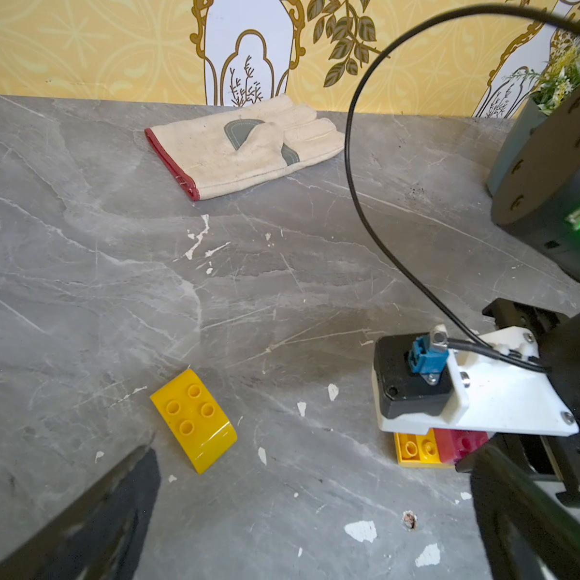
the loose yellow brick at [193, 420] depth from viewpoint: 21.9 cm
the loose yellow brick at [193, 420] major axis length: 6.0 cm
